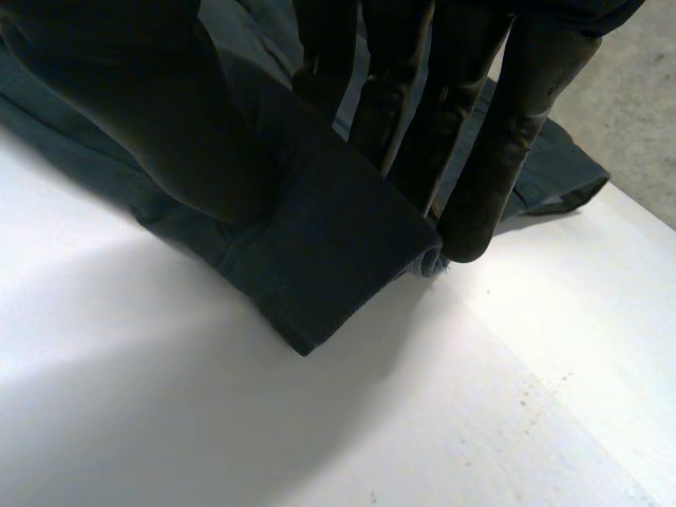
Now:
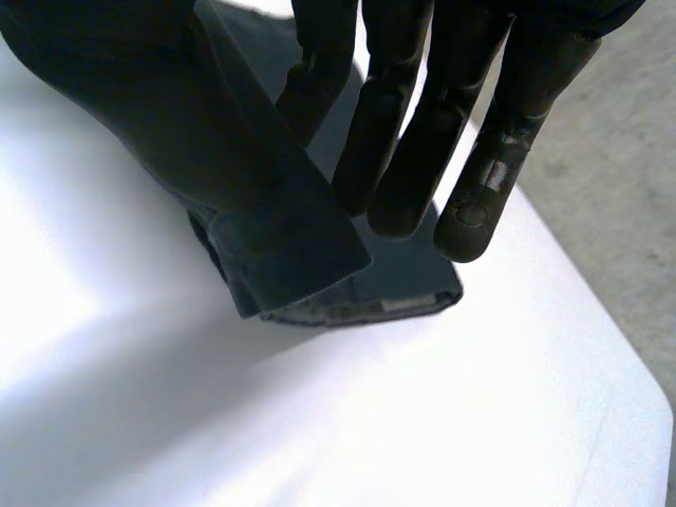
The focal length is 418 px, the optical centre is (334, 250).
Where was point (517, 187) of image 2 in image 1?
[626, 196]
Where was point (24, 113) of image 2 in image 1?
out of view
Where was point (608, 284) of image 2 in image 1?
out of view
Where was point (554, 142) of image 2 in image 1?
[666, 127]
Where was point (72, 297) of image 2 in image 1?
out of view
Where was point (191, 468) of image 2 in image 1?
out of view
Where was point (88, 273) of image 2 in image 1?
out of view
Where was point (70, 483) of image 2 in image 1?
out of view
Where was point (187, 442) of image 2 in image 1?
out of view
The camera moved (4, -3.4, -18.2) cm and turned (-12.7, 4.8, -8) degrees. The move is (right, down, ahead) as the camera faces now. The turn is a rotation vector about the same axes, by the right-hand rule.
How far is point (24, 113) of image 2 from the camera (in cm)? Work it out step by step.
Same point in image 1: out of view, so can't triangulate
Depth ≈ 29.3 cm
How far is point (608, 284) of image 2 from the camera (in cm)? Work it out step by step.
Same point in image 1: out of view, so can't triangulate
Depth ≈ 72.4 cm
